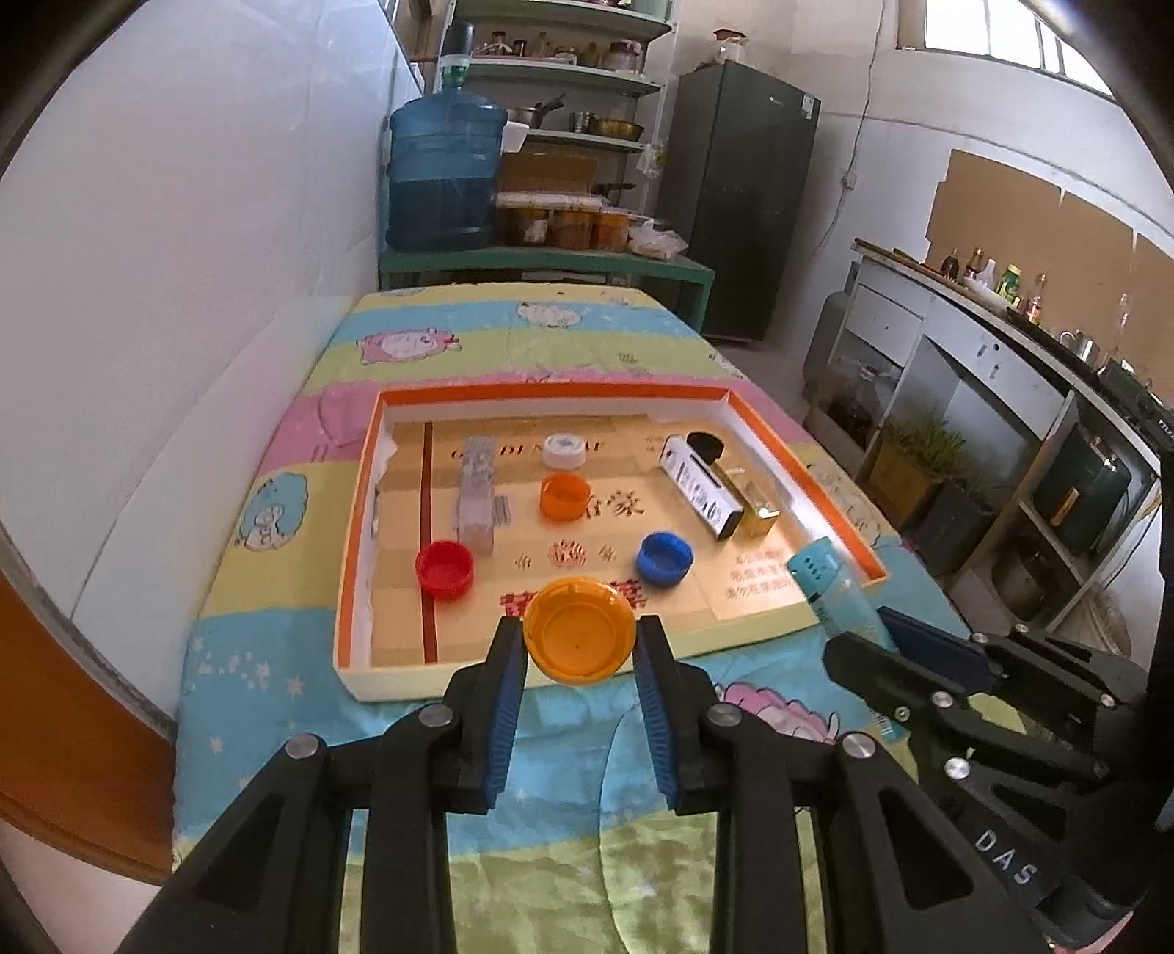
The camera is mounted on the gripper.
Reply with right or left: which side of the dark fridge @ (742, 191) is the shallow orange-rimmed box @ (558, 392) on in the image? left
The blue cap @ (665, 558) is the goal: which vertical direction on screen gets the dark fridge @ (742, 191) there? down
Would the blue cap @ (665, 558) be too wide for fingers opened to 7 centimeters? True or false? False.
